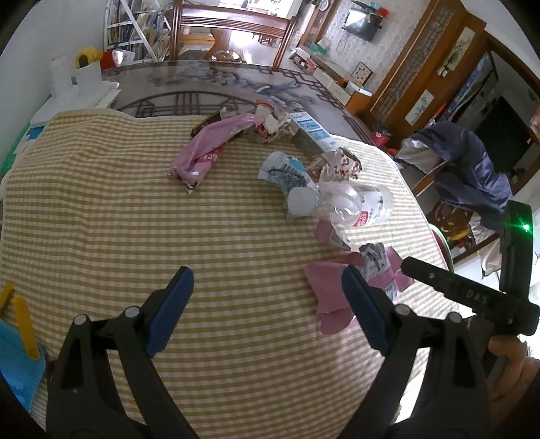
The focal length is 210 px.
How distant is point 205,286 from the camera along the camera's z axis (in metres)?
0.193

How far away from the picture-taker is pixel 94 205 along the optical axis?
18.9 centimetres

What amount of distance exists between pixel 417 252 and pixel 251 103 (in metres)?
0.454

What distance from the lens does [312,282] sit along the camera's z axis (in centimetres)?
21.4

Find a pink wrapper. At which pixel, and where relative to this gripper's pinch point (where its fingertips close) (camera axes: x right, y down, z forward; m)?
[206, 152], offset (-0.078, -0.109, 0.116)

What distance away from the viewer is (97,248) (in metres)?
0.170

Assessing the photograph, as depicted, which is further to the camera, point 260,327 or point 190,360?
point 260,327

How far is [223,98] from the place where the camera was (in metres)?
0.391

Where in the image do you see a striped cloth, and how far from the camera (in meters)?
(135, 209), 0.210 meters

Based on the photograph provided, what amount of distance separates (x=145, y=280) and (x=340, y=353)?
22.8cm

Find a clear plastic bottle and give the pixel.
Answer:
(354, 206)

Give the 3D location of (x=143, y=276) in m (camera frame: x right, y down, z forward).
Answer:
(-0.127, 0.066, 0.176)

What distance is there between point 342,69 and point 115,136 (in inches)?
132.46

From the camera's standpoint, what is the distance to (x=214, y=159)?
0.825 feet

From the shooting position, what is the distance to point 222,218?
0.786 feet

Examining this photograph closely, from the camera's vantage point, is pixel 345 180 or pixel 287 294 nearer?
pixel 287 294

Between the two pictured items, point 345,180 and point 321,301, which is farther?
point 345,180

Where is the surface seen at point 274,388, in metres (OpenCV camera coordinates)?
(0.006, 0.176, 0.151)

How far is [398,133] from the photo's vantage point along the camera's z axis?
2.030 metres

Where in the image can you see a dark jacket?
(473, 176)

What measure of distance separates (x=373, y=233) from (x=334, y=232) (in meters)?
0.117
